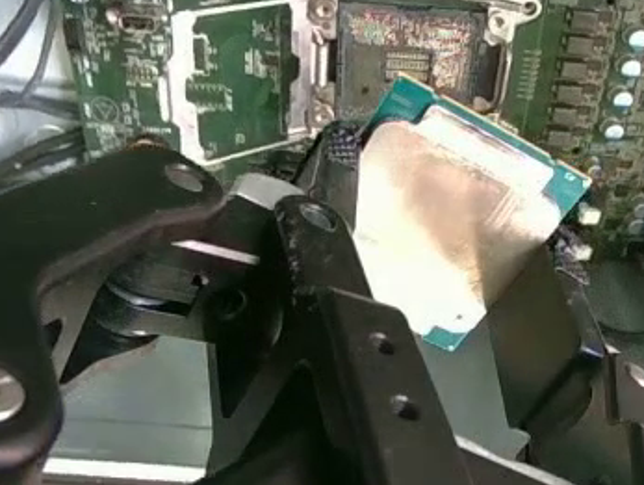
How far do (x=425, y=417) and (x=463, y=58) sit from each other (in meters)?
0.249

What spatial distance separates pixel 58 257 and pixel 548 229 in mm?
95

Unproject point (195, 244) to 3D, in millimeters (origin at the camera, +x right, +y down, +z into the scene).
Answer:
(-18, 0, 106)

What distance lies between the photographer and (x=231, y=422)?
4.03 inches

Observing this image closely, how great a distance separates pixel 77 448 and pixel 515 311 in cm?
16.7

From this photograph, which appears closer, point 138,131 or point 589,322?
point 589,322

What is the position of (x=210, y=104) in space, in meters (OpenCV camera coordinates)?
(-0.048, -0.060, 0.331)

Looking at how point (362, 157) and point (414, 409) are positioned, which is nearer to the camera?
point (414, 409)

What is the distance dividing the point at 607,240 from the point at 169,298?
29.0cm

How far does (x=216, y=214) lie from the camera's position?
0.351ft

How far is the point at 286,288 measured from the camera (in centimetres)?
10.0

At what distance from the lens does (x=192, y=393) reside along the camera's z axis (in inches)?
10.98

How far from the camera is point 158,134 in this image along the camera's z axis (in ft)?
1.122

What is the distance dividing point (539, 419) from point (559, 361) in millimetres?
10

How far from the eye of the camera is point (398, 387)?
8.0cm

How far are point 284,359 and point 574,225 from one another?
0.879ft

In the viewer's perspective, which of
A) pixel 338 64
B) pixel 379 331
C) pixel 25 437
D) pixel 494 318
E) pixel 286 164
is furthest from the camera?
pixel 286 164

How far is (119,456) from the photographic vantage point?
9.64 inches

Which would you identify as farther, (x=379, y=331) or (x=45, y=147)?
(x=45, y=147)

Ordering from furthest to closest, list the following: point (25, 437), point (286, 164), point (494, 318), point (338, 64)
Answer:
point (286, 164), point (338, 64), point (494, 318), point (25, 437)

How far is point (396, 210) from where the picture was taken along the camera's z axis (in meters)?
0.137

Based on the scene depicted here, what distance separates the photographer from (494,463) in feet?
0.280

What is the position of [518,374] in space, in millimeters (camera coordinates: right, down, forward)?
(36, 24, 133)
